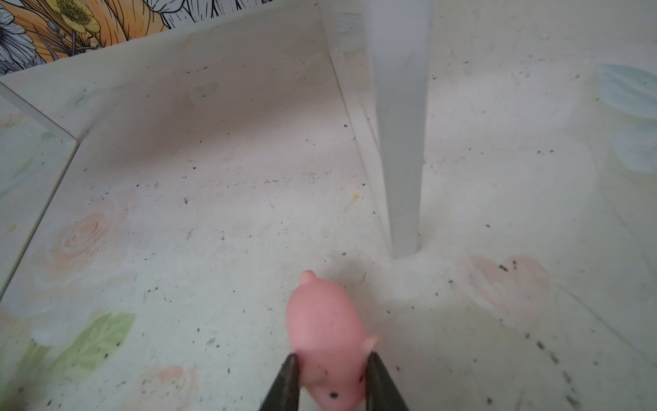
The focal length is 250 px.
Question: If I'm looking through this camera, how far away is the spot at (306, 266) in cm? Round it. Number only.
Answer: 14

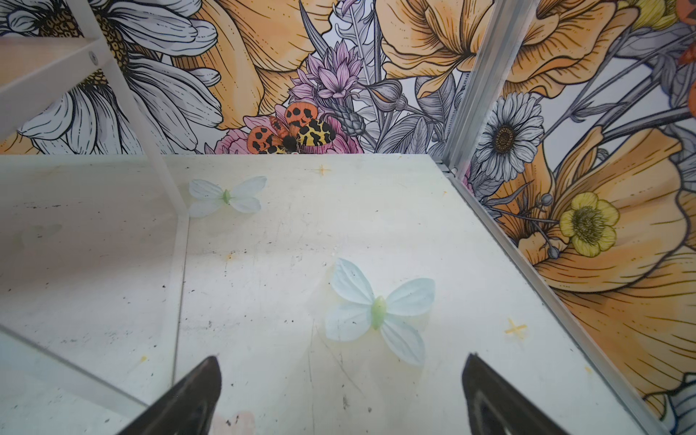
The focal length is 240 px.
Question: If I'm looking through this camera, how far away is the spot at (466, 314) in cm? Round it. Number only.
Answer: 23

